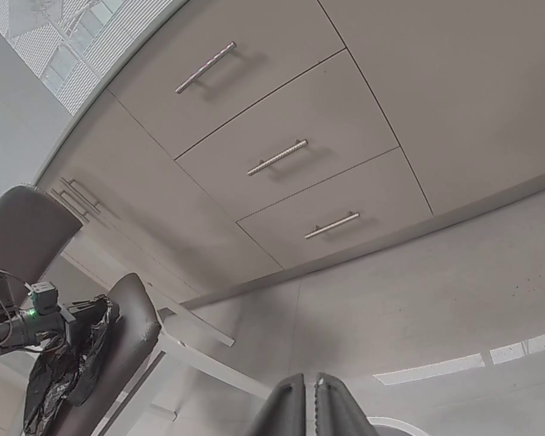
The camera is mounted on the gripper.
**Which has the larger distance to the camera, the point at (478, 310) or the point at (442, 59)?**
The point at (478, 310)

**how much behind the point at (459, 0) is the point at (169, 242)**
54.8cm

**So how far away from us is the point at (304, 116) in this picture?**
56.9cm

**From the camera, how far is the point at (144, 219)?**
86.2cm

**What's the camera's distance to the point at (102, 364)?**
46.7cm

